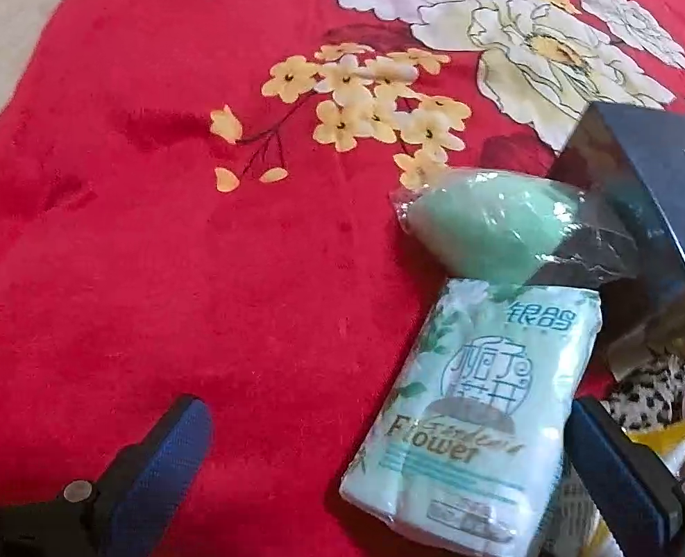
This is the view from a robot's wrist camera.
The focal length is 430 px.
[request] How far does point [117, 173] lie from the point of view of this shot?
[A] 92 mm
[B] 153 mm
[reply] [B]
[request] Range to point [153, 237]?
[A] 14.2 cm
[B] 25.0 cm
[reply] [A]
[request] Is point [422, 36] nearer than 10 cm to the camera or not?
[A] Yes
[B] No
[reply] [B]
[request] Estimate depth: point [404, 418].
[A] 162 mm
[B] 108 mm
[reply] [B]
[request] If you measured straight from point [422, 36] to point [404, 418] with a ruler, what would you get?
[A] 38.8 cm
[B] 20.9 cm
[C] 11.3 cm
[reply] [B]
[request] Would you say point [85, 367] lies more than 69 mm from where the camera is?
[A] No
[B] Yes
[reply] [B]
